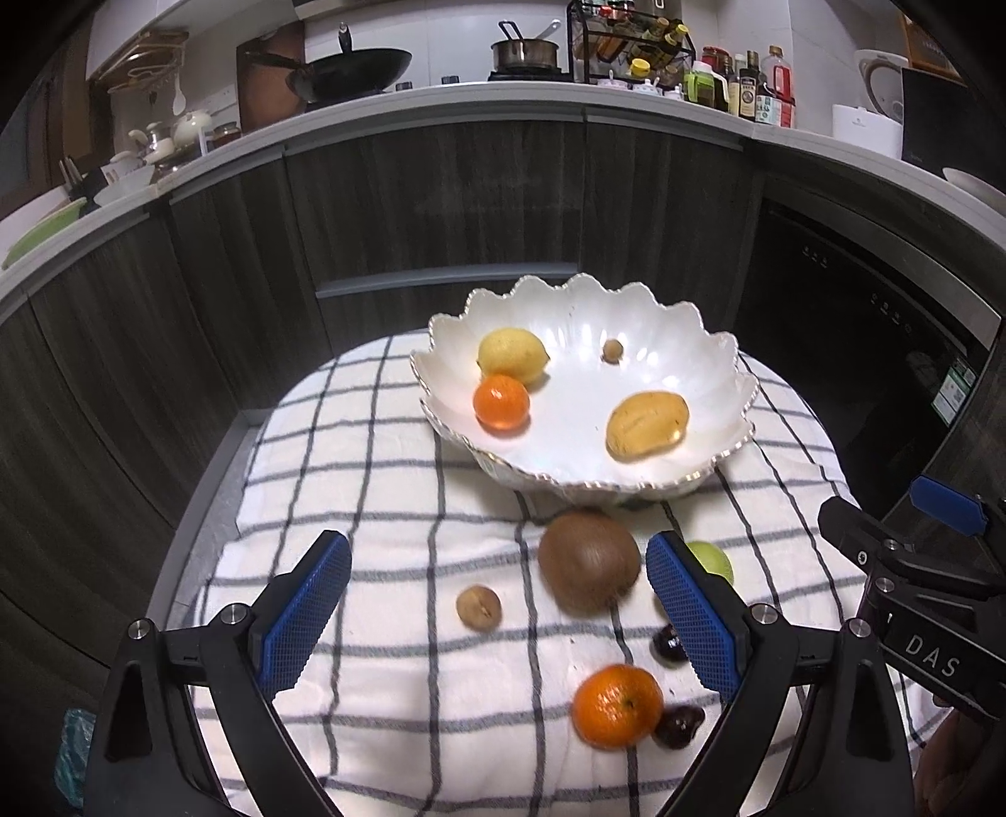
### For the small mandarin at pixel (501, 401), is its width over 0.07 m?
No.

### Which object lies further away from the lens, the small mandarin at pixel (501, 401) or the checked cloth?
The small mandarin.

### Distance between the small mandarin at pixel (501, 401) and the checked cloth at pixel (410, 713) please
0.231 m.

